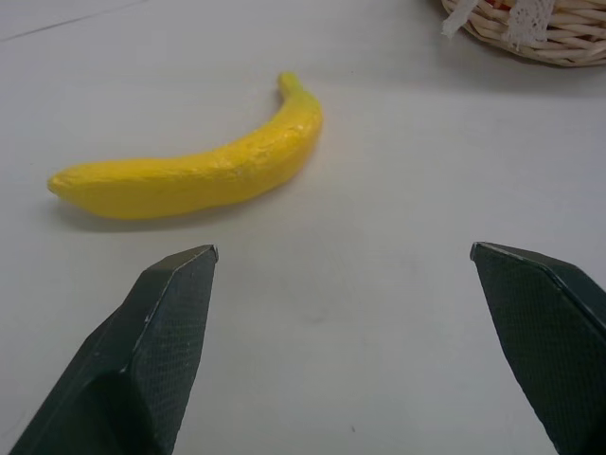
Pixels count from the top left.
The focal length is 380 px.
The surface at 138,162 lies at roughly 7.1 in from the camera.
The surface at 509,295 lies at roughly 3.3 in from the camera.
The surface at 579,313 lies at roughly 2.5 in from the camera.
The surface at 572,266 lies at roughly 2.9 in from the camera.
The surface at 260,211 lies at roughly 7.8 in from the camera.
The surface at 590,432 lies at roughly 2.4 in from the camera.
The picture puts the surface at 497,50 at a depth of 11.2 in.
